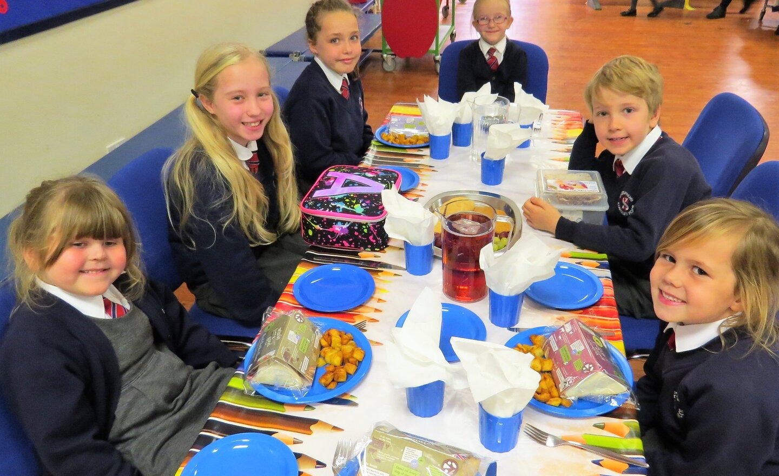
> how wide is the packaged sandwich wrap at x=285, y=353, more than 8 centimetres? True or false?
True
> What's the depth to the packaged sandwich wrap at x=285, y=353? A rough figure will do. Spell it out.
One hundred eight centimetres
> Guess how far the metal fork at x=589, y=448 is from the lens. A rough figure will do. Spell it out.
One hundred centimetres
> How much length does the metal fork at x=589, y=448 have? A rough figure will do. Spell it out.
Nineteen centimetres
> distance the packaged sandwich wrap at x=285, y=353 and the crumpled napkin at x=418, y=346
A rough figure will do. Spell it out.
Twenty-two centimetres
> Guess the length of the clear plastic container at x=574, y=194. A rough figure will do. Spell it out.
Eighteen centimetres
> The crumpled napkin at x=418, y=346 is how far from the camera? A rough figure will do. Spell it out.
One hundred two centimetres
